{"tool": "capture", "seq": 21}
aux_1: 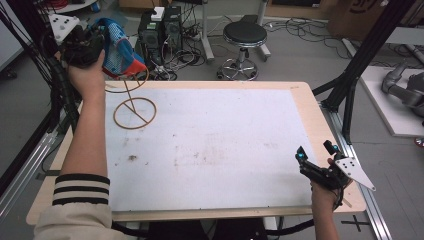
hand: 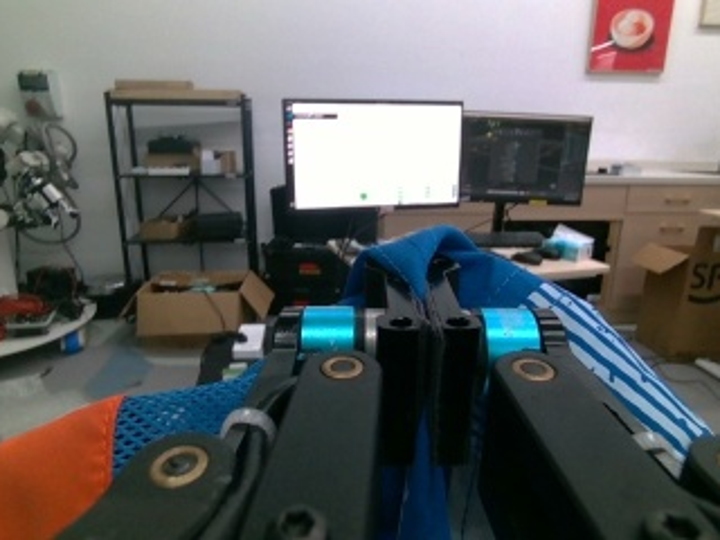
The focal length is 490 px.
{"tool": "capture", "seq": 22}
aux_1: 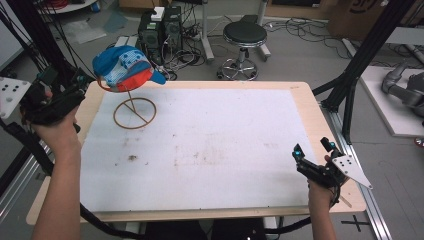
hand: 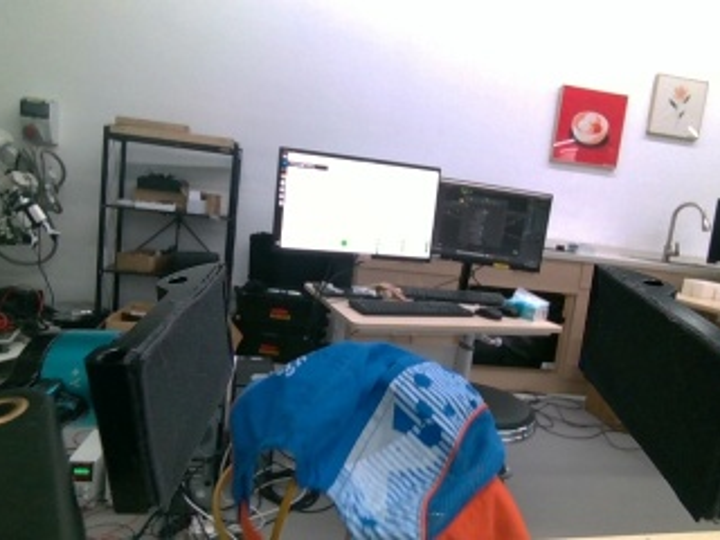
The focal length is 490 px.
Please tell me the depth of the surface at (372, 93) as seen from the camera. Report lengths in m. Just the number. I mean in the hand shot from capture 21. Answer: 2.89
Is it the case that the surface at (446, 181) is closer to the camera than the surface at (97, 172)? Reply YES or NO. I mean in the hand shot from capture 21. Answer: YES
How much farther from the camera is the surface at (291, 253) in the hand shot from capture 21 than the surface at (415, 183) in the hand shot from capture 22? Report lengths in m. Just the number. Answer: 0.92
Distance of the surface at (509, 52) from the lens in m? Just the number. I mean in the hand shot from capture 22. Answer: 3.18
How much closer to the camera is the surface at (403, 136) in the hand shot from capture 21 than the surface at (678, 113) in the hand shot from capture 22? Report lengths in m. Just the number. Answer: 1.75
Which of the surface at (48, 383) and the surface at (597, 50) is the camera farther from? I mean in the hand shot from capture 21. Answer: surface at (597, 50)
